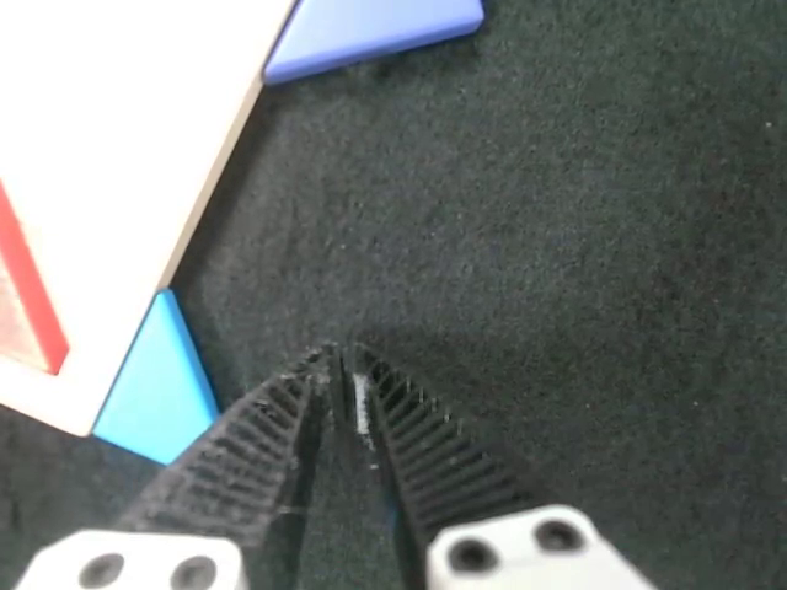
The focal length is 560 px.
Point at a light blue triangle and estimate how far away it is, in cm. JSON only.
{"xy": [158, 382], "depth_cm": 12.2}
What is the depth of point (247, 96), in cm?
11.9
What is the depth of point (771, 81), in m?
0.13
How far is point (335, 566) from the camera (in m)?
0.14
